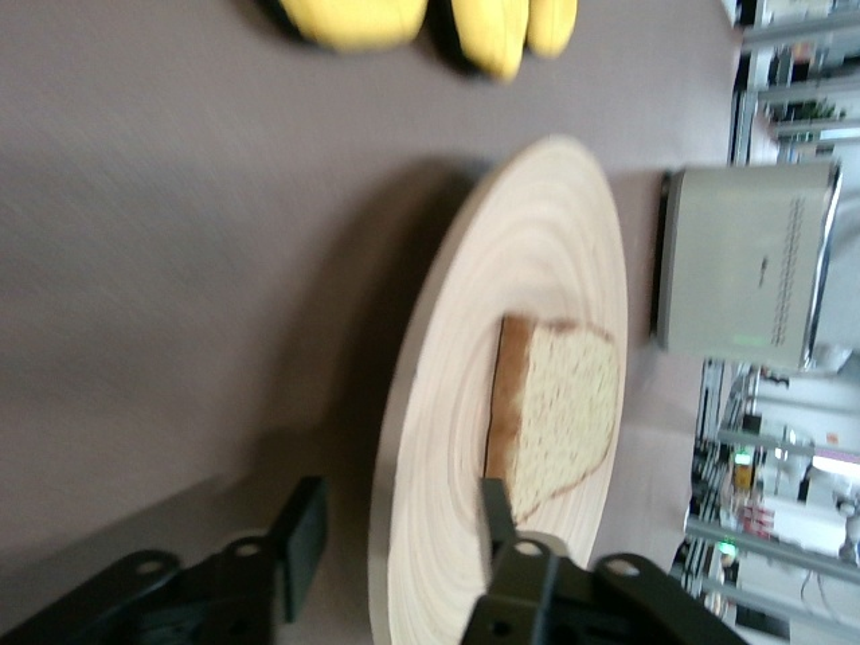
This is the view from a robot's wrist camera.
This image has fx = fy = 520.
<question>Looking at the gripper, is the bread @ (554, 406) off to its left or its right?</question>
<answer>right</answer>
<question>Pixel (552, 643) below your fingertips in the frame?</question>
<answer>yes</answer>
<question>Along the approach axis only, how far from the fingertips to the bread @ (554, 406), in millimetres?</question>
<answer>152 mm</answer>
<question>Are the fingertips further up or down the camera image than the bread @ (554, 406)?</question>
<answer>down</answer>
